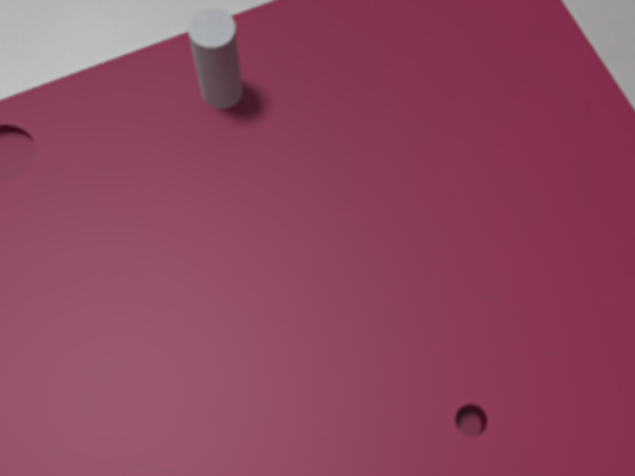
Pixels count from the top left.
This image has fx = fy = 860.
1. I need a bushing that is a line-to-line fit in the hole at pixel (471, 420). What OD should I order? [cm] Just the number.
0.6
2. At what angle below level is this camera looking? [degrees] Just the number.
69
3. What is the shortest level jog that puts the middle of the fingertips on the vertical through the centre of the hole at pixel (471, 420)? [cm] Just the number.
2.3
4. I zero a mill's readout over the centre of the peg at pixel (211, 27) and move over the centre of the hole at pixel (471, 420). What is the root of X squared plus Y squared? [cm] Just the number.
8.0
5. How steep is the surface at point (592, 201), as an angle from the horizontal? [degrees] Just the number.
0
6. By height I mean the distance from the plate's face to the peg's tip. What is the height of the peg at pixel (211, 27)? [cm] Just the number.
2.1
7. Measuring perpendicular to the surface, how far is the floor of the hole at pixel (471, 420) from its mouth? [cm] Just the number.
0.6
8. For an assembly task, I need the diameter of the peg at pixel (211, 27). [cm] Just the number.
0.8
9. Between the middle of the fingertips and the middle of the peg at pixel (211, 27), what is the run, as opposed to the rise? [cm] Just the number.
9.5
